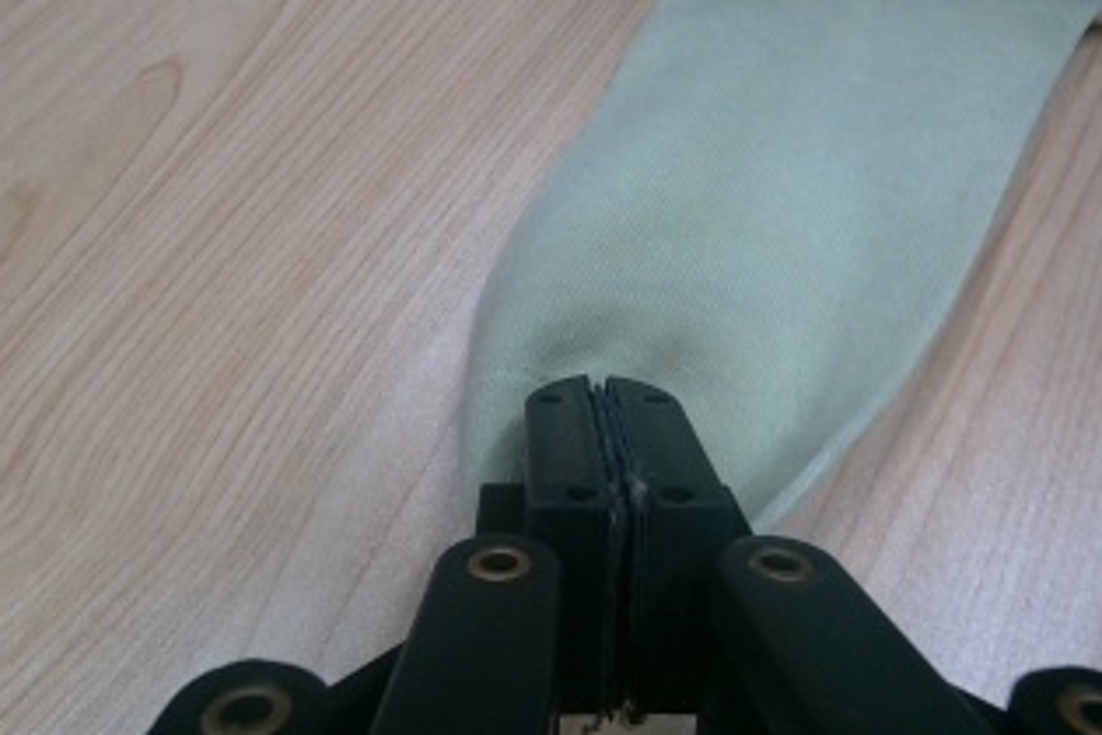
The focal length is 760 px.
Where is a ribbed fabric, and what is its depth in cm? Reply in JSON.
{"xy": [743, 250], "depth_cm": 11.3}
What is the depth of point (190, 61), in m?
0.168
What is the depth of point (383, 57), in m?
0.163
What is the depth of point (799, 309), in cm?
10.6
